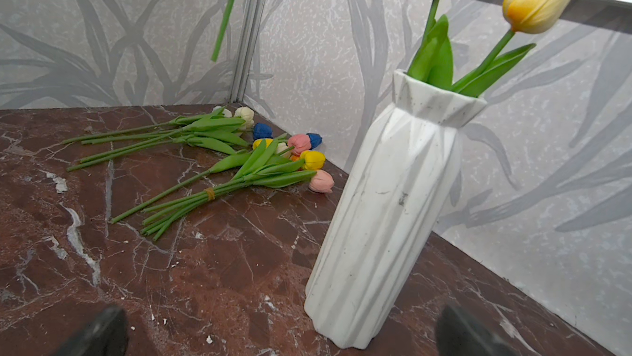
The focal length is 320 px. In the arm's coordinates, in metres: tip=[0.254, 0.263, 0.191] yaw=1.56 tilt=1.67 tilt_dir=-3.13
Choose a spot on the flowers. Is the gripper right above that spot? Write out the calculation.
Flowers: at (254, 166)
Spot straight below the gripper: below the picture
Error right in the picture: about 0.005 m
Error up in the picture: about 0.389 m
Picture right, in the arm's axes = (cos(yaw), sin(yaw)) = (cos(1.56), sin(1.56)) = (0.011, 1.000)
Picture up, in the arm's axes = (-sin(yaw), cos(yaw)) = (-1.000, 0.011)
Move = error right * picture right + error up * picture up = 0.005 * (0.011, 1.000) + 0.389 * (-1.000, 0.011) = (-0.389, 0.009) m
Target = tip + move = (0.254, 0.263) + (-0.389, 0.009) = (-0.135, 0.272) m
Length of the move = sqrt((-0.389)^2 + 0.009^2) = 0.389 m
Lined up (within 0.02 m)? 0.389 >= 0.02, so no
